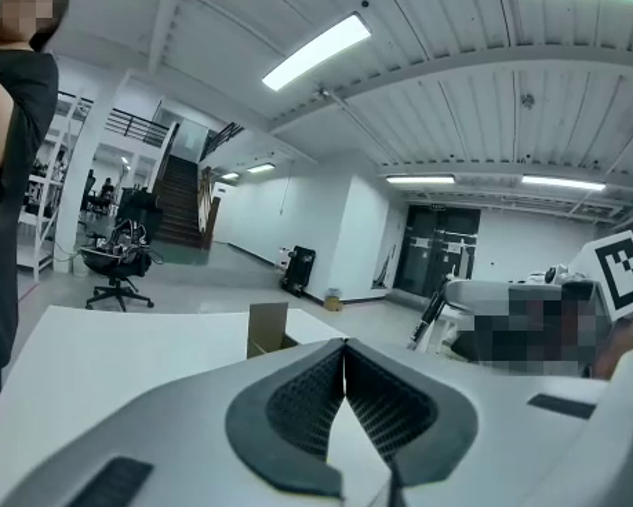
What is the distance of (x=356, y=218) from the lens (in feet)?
11.499

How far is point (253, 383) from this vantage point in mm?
69

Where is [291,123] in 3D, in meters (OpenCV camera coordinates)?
(-0.391, -1.860, 2.673)

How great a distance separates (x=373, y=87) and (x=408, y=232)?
11.547 ft

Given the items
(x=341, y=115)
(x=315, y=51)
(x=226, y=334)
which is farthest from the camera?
(x=341, y=115)

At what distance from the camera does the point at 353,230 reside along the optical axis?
3501mm

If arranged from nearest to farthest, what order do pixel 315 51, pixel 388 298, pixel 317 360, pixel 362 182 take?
1. pixel 317 360
2. pixel 315 51
3. pixel 362 182
4. pixel 388 298

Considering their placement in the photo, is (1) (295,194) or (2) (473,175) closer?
(2) (473,175)

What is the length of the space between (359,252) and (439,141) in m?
2.247

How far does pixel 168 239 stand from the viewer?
381.1 cm

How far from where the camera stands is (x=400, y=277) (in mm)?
4603

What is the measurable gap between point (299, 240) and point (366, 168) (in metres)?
1.790

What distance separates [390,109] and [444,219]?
298.6 cm

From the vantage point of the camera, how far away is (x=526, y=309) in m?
0.120

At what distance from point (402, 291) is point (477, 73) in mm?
4234

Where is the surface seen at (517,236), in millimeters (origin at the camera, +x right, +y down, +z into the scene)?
(4008, -287, 3059)

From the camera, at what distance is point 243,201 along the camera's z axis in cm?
505.4

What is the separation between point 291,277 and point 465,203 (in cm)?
382.6

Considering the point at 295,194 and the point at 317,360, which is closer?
the point at 317,360

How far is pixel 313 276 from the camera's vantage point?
3545 millimetres

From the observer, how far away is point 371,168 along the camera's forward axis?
354.2 cm

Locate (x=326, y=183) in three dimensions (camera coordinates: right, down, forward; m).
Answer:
(0.162, -1.270, 3.656)

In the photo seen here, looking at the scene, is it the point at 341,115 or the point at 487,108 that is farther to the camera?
the point at 341,115
